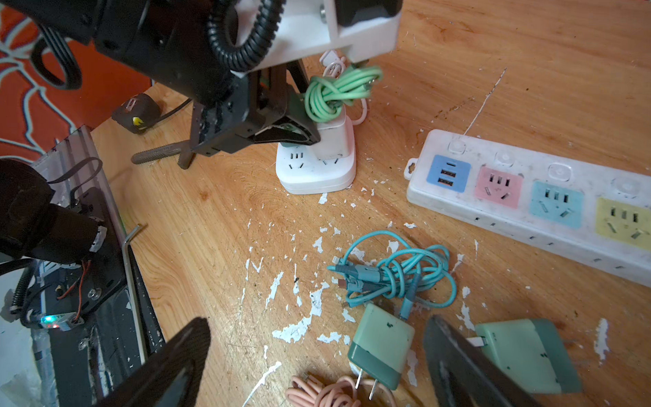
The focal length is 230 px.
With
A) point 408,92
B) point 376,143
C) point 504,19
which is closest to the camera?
point 376,143

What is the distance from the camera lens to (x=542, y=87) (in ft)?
0.954

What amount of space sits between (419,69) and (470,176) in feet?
0.658

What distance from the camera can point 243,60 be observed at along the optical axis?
110mm

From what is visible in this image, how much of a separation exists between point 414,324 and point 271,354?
13.7cm

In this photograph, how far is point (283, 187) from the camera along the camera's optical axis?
303mm

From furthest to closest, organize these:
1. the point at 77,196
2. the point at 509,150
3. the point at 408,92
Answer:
the point at 77,196 > the point at 408,92 > the point at 509,150

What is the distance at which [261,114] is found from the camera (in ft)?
0.417

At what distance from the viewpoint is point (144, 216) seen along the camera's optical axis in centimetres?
33.1

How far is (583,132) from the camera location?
10.14 inches

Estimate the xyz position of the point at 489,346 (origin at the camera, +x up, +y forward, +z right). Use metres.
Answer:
(-0.099, 0.180, 0.121)

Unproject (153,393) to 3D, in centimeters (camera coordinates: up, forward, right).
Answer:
(-4.9, 6.3, -4.7)

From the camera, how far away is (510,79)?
0.305m

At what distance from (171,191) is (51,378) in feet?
0.763

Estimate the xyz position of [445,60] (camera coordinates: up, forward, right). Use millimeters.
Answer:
(198, 342, 177)

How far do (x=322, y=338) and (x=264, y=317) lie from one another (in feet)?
0.208

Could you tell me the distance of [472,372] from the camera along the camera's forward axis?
7.0 cm

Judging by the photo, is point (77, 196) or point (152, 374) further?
point (77, 196)

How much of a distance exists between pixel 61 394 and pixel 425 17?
2.257ft

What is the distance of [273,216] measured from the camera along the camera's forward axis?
0.288m

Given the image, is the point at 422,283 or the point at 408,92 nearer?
the point at 422,283

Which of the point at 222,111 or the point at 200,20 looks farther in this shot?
the point at 222,111

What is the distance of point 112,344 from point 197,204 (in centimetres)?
17.5
